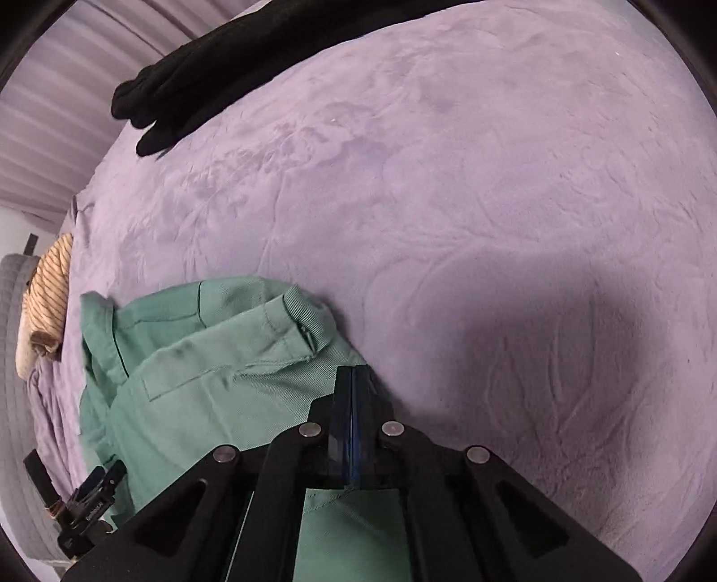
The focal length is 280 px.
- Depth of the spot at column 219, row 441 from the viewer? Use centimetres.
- about 11.1 centimetres
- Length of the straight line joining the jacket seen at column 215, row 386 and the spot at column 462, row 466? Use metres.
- about 0.110 metres
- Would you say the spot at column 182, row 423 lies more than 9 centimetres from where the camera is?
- yes
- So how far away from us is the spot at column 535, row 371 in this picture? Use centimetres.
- about 7.0 centimetres
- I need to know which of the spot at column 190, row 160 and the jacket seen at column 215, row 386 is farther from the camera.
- the spot at column 190, row 160
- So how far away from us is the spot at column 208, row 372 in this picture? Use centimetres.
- about 11.9 centimetres
